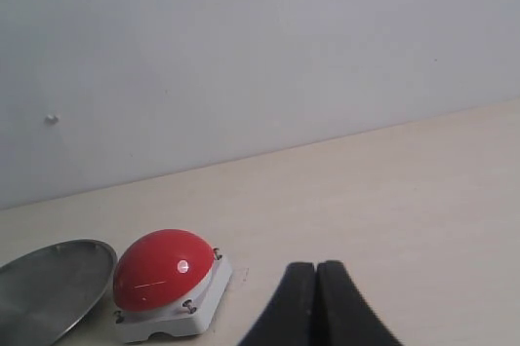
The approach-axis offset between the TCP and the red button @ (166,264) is 25.0 cm.
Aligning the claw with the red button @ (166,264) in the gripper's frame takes 12.0 cm to the left and 14.7 cm down.
